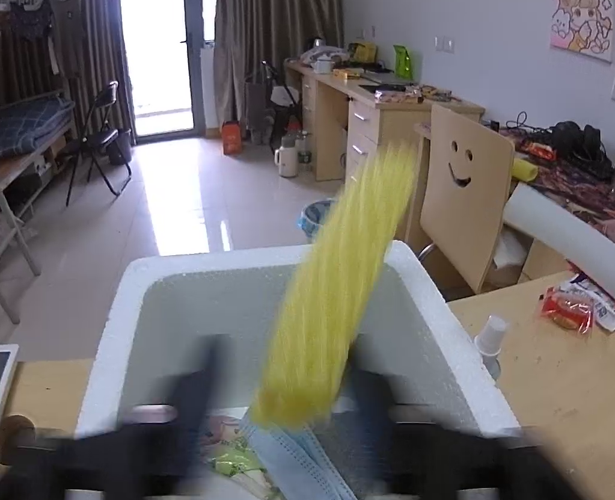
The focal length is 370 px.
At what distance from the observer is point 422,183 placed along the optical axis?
3.836 feet

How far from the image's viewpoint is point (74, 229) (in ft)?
6.201

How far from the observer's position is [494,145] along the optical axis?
0.733 m

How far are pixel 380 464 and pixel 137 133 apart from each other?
3.619 metres

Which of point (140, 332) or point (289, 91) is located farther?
point (289, 91)

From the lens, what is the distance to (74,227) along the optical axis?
1903mm

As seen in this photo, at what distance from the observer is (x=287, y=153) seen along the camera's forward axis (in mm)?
2431

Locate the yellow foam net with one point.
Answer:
(338, 292)

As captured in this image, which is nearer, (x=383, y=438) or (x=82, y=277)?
(x=383, y=438)

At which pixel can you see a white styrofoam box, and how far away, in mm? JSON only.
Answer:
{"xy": [458, 327], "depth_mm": 165}

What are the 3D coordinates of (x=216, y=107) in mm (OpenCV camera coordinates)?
(-808, -1295, 3112)

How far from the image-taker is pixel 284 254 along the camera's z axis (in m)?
0.213

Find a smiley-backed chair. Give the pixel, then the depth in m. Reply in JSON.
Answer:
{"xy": [463, 203], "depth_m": 0.903}

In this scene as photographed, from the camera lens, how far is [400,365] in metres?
0.193

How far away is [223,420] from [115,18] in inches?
134.40

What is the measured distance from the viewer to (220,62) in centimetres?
287.4

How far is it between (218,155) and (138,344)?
2.894 metres

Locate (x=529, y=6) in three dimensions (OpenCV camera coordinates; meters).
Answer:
(0.893, -0.941, 1.020)

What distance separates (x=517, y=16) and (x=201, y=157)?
2.447m

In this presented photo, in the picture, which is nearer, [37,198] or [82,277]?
[82,277]
